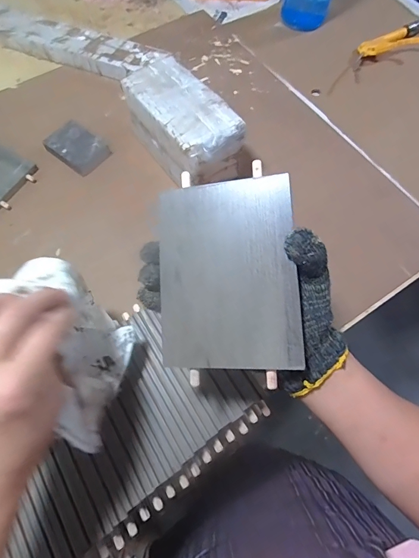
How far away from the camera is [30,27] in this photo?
0.688 m

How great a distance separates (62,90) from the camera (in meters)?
0.685

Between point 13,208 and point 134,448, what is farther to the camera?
point 13,208

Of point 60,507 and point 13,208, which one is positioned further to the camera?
point 13,208

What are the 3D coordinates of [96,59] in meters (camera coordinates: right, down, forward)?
(-0.230, -0.445, 0.679)

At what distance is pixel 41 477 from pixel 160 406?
0.413ft

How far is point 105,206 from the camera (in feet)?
1.962

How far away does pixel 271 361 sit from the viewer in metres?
0.280

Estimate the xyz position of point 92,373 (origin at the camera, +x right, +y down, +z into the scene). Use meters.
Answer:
(-0.108, 0.087, 0.335)

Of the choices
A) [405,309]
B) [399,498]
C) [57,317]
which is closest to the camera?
[57,317]

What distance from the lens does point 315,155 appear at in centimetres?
65.2

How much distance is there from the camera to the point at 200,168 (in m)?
0.521

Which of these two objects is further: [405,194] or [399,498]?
[405,194]

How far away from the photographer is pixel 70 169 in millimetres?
613

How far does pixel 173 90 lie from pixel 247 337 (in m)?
0.422

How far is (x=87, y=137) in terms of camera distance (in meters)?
0.609

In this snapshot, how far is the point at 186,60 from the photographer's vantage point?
2.406 ft

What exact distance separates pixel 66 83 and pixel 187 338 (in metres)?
0.661

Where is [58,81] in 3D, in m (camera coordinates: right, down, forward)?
(-0.314, -0.410, 0.699)

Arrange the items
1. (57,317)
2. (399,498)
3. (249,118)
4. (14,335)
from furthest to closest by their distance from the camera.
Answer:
(249,118) > (399,498) > (57,317) > (14,335)

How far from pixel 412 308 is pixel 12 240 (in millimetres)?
1527

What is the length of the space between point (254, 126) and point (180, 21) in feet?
1.109

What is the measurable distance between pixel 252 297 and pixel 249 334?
0.029 metres
